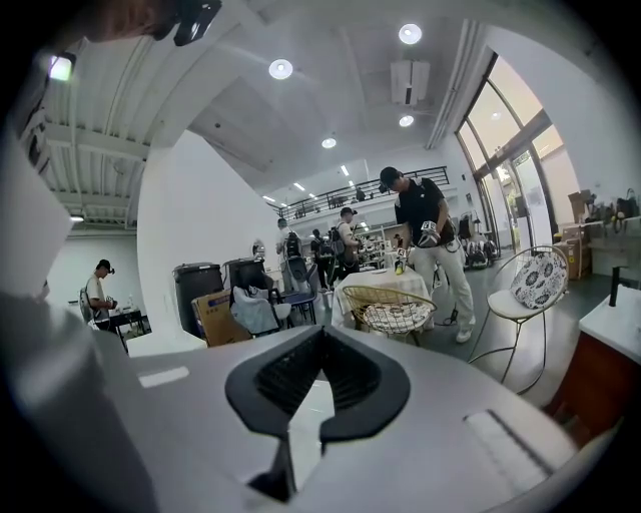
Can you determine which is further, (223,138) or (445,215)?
(223,138)

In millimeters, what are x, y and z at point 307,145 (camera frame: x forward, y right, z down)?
(5186, -642, -4198)

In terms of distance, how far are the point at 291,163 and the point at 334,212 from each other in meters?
2.97

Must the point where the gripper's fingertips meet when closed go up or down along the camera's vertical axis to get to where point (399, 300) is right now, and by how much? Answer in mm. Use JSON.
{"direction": "down", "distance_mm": 271}

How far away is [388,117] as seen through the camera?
3.86 metres

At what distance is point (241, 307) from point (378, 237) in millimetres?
5505

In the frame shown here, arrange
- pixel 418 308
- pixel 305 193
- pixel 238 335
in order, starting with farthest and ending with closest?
pixel 305 193, pixel 238 335, pixel 418 308

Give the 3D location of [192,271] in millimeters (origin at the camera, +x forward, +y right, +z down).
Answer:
(1343, -1443, 201)

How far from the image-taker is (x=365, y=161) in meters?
5.76

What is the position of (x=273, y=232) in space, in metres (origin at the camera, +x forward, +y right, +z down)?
(4.018, -1.387, -0.545)

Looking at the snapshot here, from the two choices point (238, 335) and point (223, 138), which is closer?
point (238, 335)

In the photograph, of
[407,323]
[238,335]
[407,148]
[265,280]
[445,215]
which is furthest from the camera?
[407,148]

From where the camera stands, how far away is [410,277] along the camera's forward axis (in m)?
0.96

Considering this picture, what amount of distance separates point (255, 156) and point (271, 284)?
19.767ft

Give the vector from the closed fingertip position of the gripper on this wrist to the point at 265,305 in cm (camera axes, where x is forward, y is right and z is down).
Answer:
(105.3, -47.3, 37.8)

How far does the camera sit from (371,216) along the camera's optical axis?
234.13 inches

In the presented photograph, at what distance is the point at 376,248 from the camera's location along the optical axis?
5634 mm

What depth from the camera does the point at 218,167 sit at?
2421mm

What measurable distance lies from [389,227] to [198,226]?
19.721 feet

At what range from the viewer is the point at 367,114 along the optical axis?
3852mm

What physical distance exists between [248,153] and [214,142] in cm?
145.6

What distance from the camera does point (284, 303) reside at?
168.8cm

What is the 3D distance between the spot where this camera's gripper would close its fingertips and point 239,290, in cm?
142.1

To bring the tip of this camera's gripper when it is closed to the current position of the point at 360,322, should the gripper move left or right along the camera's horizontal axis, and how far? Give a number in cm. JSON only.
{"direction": "right", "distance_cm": 28.8}

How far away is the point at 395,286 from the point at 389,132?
245.49 inches

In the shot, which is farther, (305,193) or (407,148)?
(305,193)

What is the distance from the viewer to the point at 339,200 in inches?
248.70
